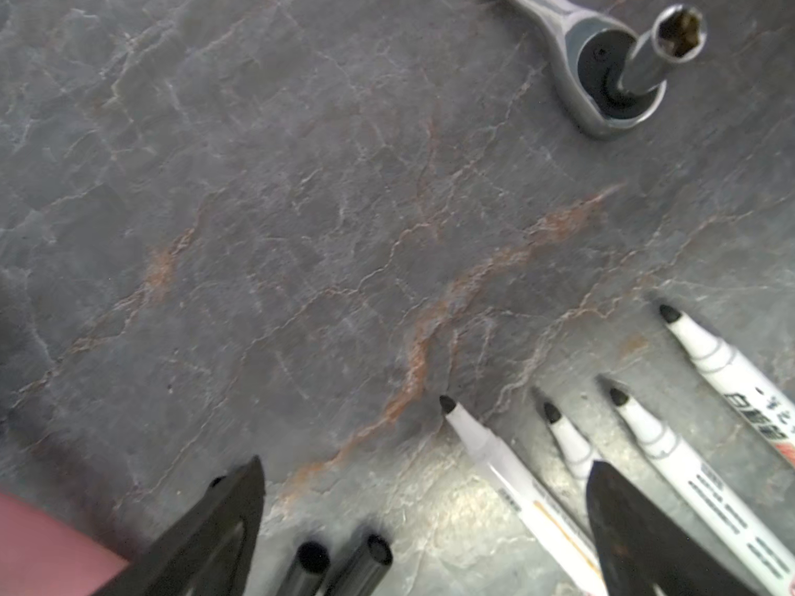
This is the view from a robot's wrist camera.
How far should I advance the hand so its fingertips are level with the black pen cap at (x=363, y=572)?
Approx. 1.2 centimeters.
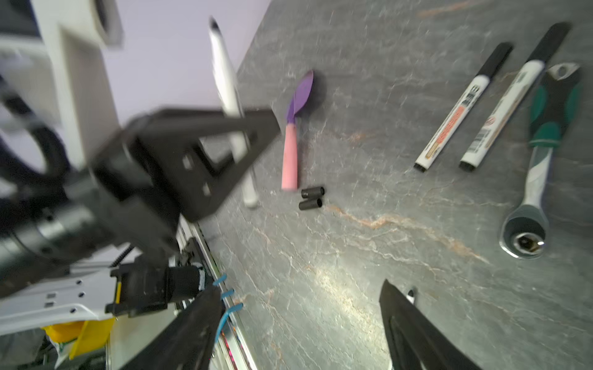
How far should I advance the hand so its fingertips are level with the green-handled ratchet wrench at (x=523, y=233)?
Approx. 6.3 centimeters.
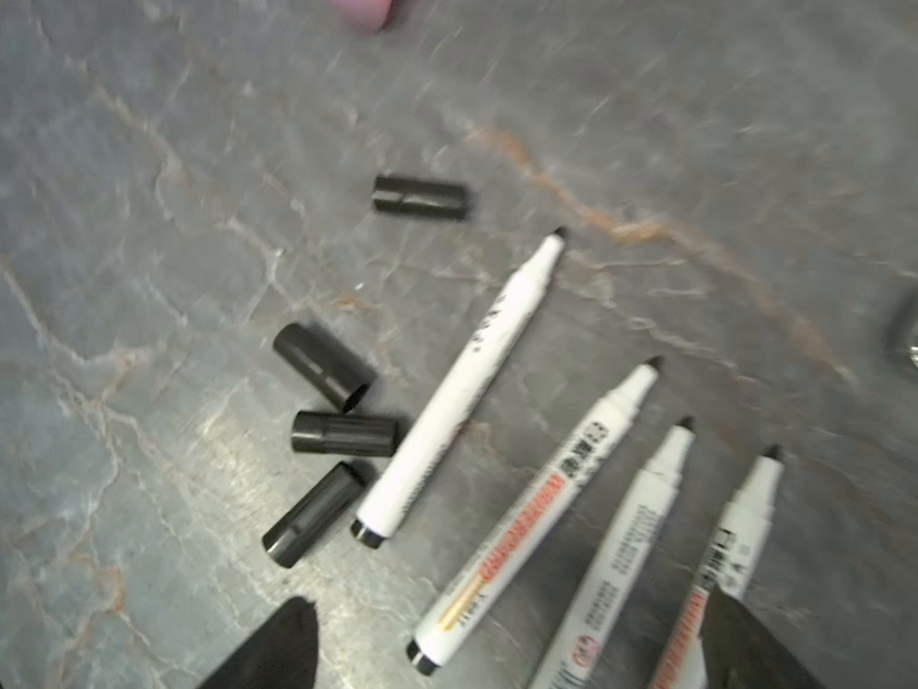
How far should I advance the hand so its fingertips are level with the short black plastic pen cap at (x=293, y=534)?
Approx. 5.5 centimeters.
